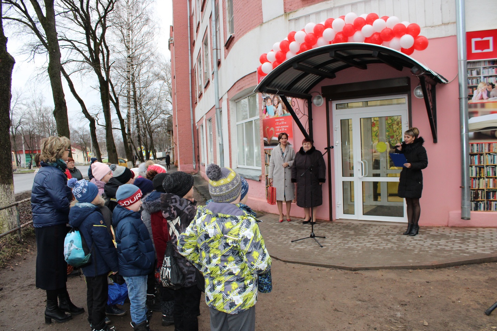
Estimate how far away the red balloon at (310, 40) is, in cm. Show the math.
Edge pixels: (311, 32), (311, 46)
Actual size ≈ 22.3 cm
Apparent size = 46 - 32 = 14 px
Focal length ≈ 350 px
Distance from the camera = focal length · actual size / apparent size = 350 · 22.3 / 14 = 557.5 cm
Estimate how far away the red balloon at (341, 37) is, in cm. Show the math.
Edge pixels: (333, 40), (347, 40)
Actual size ≈ 22.9 cm
Apparent size = 347 - 333 = 14 px
Distance from the camera = focal length · actual size / apparent size = 350 · 22.9 / 14 = 572.5 cm
